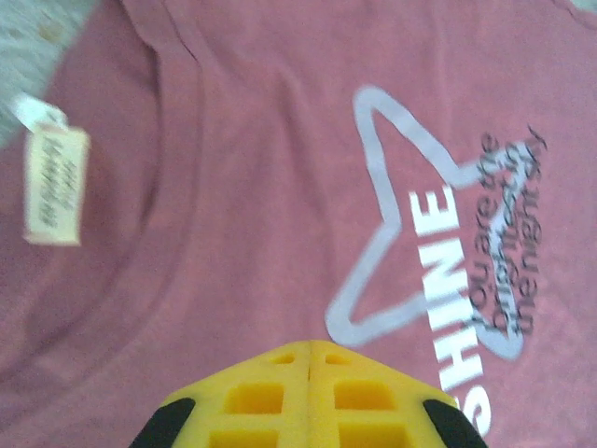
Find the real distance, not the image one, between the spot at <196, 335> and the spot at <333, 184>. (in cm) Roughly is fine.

About 9 centimeters

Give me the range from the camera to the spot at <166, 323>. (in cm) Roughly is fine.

About 15 centimeters

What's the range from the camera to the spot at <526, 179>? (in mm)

About 241 millimeters

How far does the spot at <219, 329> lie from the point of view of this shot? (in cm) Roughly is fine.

About 16 centimeters

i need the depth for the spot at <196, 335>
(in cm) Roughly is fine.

About 15 centimeters

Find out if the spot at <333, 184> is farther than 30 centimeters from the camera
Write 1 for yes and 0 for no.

0

